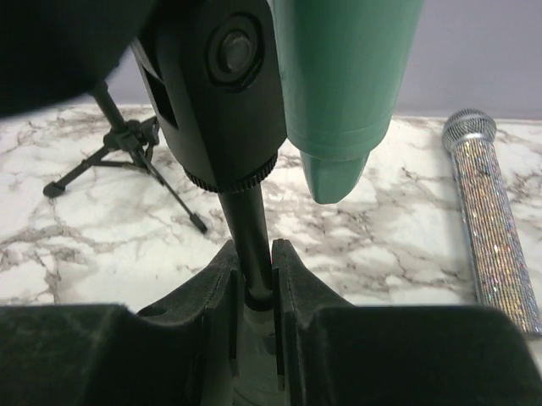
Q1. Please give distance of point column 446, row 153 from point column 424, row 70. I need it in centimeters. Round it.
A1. 10 cm.

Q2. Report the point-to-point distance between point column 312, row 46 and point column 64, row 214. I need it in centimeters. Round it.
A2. 38 cm.

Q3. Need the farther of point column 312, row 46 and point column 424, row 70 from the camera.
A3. Point column 424, row 70.

